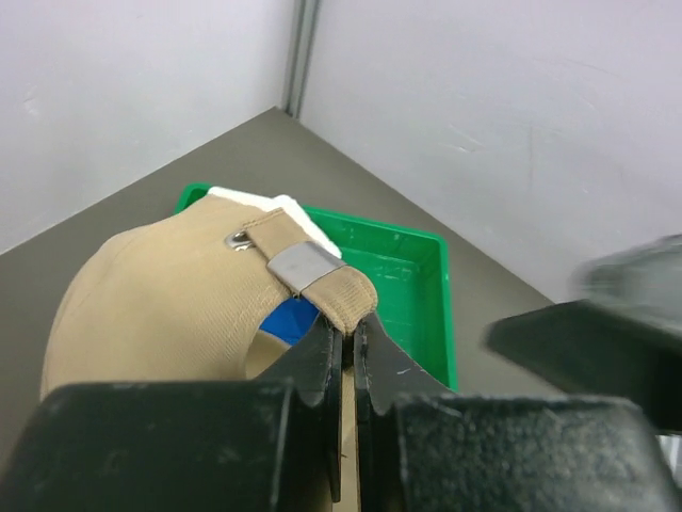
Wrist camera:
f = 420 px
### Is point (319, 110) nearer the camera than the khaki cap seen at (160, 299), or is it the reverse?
the khaki cap seen at (160, 299)

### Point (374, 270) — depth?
623 millimetres

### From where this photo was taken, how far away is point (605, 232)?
595 millimetres

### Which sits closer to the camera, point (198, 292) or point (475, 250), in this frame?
point (198, 292)

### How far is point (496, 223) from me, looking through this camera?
696 millimetres

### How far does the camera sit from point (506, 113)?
584 millimetres

